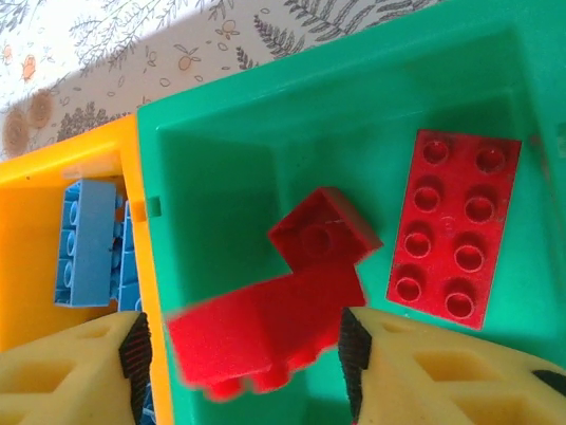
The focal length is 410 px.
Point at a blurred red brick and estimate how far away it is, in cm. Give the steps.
Location: (268, 330)
Edges: (255, 284), (287, 381)
Size in pixels = √((287 - 255)² + (381 - 284)²) = 102 px
Actual size ≈ 2.4 cm
Depth = focal length × actual size / size in pixels = 410 × 2.4 / 102 = 9.6 cm
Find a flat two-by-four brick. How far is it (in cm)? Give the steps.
Location: (453, 224)
Edges: (435, 315), (469, 135)
Size in pixels = √((469 - 435)² + (315 - 135)²) = 183 px
Actual size ≈ 6.2 cm
Depth = focal length × actual size / size in pixels = 410 × 6.2 / 183 = 13.9 cm
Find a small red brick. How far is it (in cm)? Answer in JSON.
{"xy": [326, 235], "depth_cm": 16.2}
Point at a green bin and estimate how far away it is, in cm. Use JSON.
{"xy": [215, 171], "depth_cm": 15.5}
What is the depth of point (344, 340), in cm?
9.1
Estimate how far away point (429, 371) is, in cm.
7.1
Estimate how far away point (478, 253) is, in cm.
13.3
